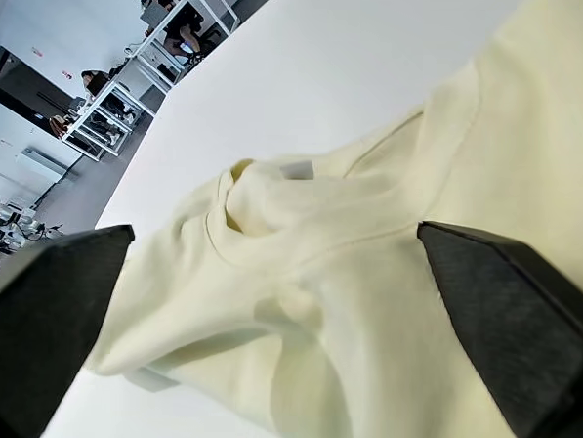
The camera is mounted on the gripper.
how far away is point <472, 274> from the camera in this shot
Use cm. About 7.1 cm.
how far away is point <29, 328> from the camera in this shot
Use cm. About 5.8 cm.
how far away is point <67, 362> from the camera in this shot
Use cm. About 6.8 cm.
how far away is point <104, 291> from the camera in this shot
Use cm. About 8.4 cm.
